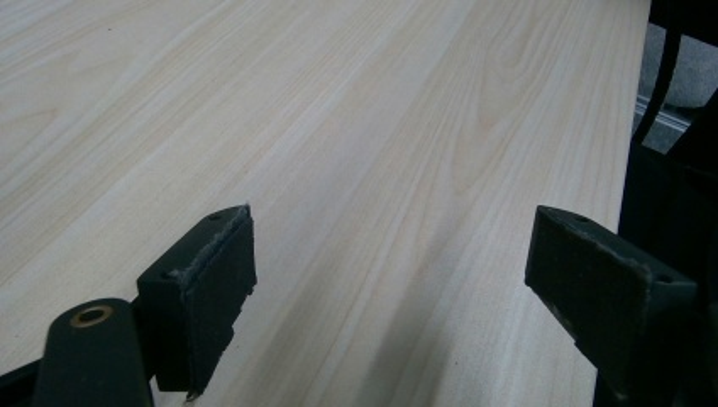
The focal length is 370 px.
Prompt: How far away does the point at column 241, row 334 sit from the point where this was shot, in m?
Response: 0.122

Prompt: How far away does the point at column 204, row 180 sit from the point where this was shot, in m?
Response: 0.149

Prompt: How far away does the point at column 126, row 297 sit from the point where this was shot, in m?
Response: 0.124

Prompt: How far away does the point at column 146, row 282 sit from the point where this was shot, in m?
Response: 0.063

